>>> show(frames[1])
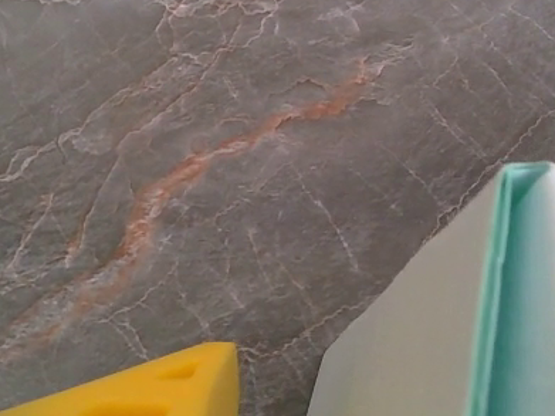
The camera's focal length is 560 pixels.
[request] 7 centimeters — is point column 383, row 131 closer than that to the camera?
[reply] No
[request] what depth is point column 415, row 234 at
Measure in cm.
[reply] 15.0 centimeters
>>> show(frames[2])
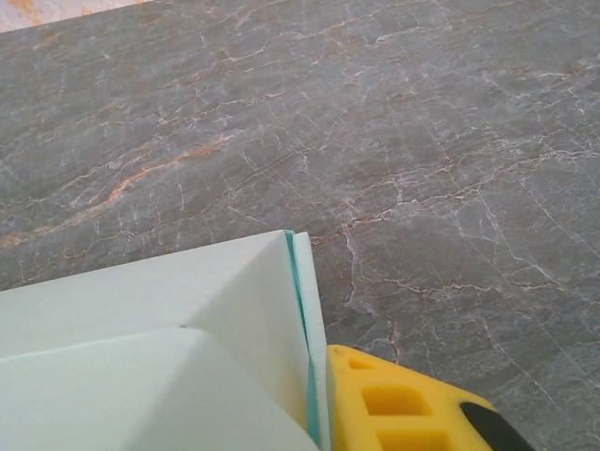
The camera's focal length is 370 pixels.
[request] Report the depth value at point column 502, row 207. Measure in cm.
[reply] 18.0 centimeters
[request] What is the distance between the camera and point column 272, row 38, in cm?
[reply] 31.1 centimeters
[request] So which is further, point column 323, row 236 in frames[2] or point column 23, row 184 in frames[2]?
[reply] Point column 23, row 184 in frames[2]
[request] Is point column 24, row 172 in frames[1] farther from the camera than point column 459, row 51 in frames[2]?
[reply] No
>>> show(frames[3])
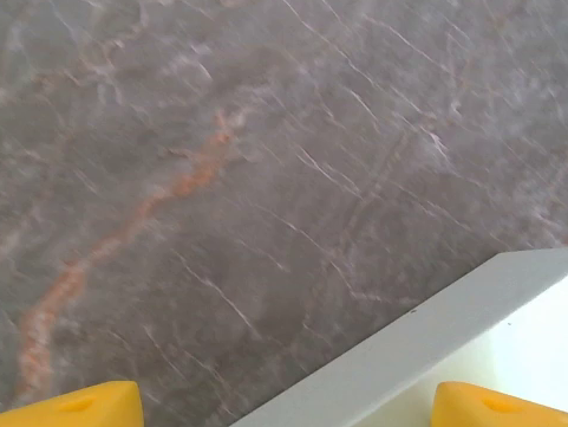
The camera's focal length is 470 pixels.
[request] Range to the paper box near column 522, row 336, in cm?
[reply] 10.1 centimeters
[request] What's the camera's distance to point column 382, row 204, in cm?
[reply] 13.9 centimeters
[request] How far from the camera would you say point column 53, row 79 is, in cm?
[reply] 12.1 centimeters
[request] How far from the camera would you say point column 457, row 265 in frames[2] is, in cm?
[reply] 16.9 centimeters
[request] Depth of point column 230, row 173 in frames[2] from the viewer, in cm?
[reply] 23.3 centimeters
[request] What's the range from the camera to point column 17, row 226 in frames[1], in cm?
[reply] 14.3 centimeters
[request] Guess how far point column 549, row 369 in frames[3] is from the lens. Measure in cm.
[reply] 10.3 centimeters
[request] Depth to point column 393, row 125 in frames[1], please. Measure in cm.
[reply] 15.8 centimeters
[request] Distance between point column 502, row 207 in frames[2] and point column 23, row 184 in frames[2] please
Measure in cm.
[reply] 31.9 centimeters
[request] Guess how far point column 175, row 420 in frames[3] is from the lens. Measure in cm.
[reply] 12.0 centimeters
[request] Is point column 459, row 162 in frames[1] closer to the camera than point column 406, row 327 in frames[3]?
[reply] No
